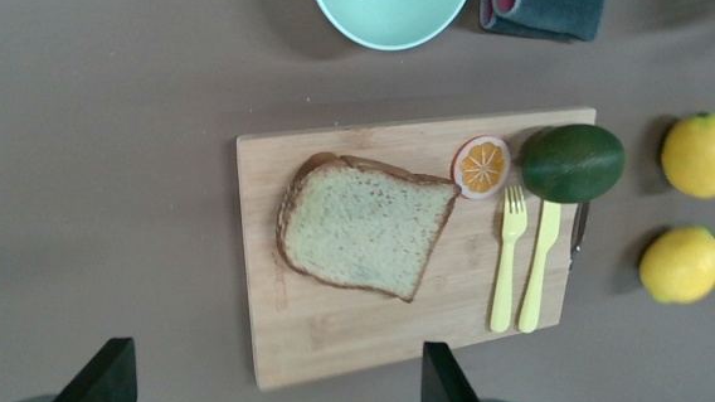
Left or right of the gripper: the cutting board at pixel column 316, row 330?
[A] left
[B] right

B

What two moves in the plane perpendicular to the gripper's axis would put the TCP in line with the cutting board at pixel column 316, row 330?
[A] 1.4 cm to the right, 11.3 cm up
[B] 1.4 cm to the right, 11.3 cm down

B

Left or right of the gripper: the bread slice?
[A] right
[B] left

A

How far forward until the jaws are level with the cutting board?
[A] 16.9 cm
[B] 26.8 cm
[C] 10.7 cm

B

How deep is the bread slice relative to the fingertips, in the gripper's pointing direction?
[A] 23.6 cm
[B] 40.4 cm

A

